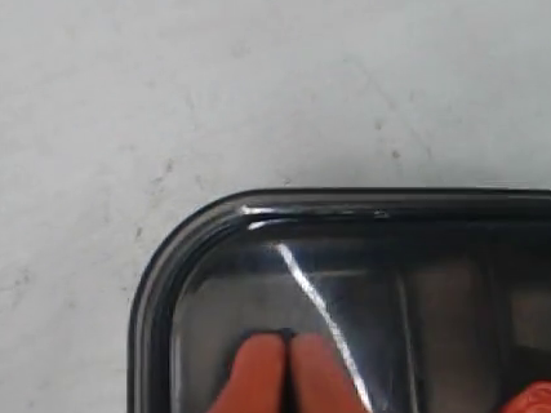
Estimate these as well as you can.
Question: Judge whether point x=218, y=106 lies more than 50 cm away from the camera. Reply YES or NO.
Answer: NO

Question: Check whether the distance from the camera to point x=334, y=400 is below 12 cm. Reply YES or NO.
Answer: YES

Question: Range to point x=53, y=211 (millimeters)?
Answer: I'd estimate 225 mm.

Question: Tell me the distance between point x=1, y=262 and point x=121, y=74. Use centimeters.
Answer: I get 8.2 cm.

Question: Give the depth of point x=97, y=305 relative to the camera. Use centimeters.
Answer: 22.5 cm from the camera.

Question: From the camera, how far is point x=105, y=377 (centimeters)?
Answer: Approximately 22.1 cm.

